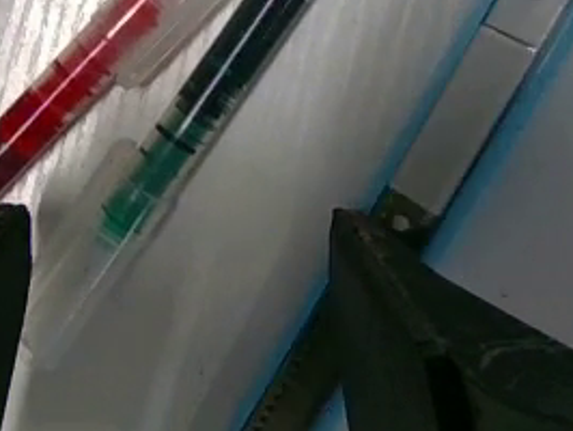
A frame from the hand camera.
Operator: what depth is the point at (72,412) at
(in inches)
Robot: The depth is 6.6 in.
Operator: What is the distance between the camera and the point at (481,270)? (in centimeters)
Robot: Around 16.3 cm.
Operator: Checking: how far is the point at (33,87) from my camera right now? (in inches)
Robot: That's 5.9 in.
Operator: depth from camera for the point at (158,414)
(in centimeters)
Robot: I'd estimate 16.7 cm.
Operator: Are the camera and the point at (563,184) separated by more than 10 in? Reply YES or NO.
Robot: NO
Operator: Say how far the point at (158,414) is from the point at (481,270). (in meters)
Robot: It's about 0.068 m.
